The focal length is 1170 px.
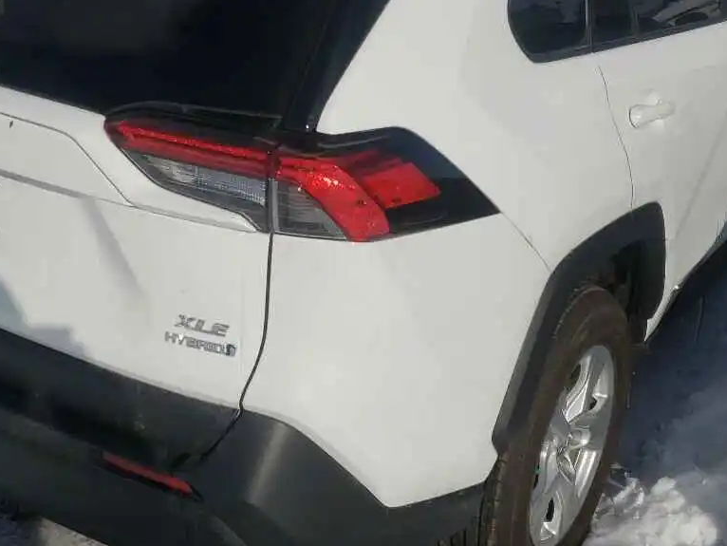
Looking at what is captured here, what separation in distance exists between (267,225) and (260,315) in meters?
0.17

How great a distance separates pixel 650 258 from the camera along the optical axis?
3.19 m

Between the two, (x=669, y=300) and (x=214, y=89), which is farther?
(x=669, y=300)

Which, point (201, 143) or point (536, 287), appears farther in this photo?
point (536, 287)

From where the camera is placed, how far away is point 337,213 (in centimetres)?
207

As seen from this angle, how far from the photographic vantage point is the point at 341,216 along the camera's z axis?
2068 millimetres

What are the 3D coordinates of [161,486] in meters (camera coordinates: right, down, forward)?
(-0.38, 0.40, 2.23)

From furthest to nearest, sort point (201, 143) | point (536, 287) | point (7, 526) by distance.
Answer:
point (7, 526)
point (536, 287)
point (201, 143)

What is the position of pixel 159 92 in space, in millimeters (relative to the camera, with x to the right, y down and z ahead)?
(-375, -333, 2154)

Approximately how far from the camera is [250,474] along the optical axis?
7.11 ft

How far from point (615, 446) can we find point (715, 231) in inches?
35.6

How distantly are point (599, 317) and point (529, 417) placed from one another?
1.25ft

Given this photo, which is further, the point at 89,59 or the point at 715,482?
the point at 715,482

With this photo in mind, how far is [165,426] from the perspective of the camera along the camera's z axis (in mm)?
2229

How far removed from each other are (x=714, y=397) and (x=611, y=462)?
92 centimetres

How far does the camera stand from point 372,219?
2.10 m

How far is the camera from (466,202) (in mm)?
2269

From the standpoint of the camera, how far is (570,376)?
2891mm

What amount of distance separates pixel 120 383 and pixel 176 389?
0.13 m

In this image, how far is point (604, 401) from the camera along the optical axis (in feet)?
10.4

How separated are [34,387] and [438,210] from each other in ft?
2.89

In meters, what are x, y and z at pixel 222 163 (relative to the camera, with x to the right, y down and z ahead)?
(-0.25, -0.19, 2.06)

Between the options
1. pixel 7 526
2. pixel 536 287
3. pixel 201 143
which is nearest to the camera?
pixel 201 143
